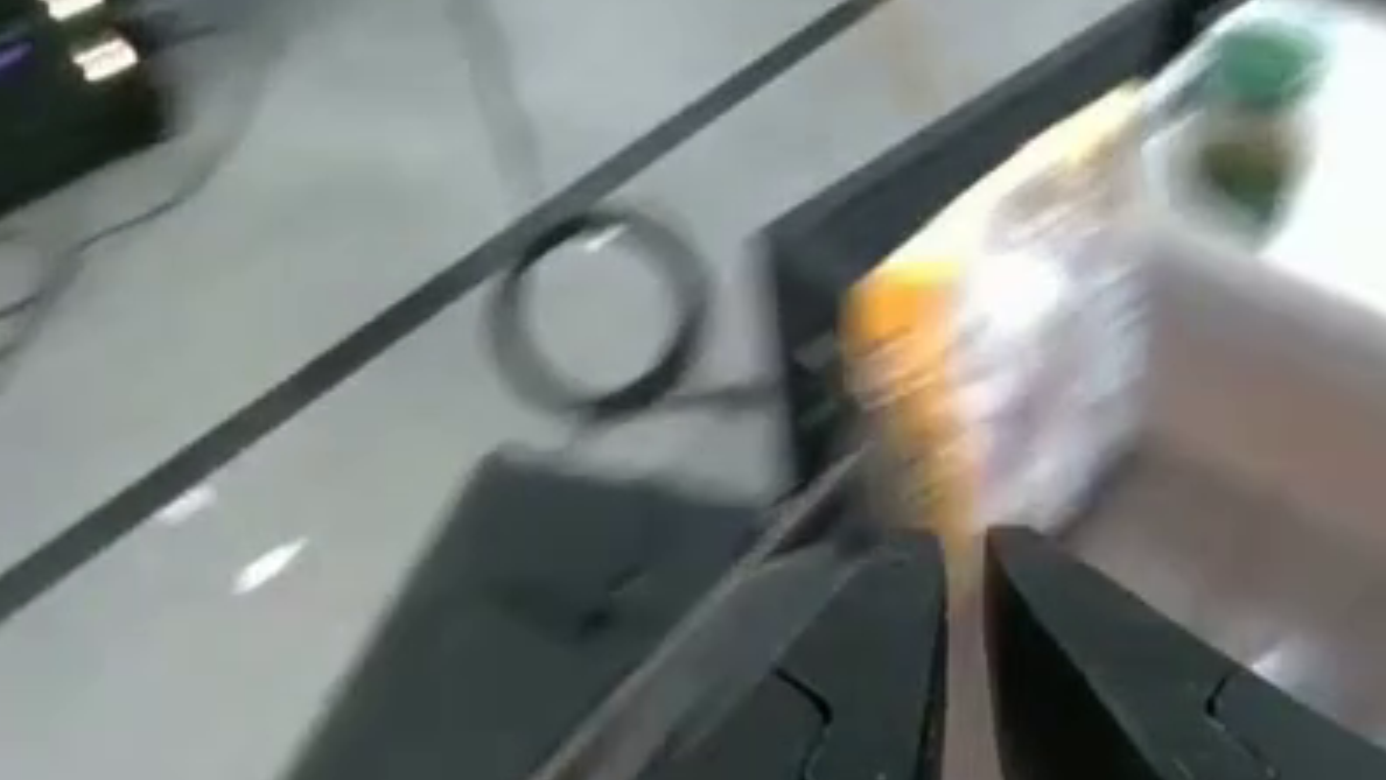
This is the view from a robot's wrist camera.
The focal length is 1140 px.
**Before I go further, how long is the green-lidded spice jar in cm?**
around 6.9 cm

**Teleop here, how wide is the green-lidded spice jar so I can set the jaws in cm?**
Roughly 4.0 cm.

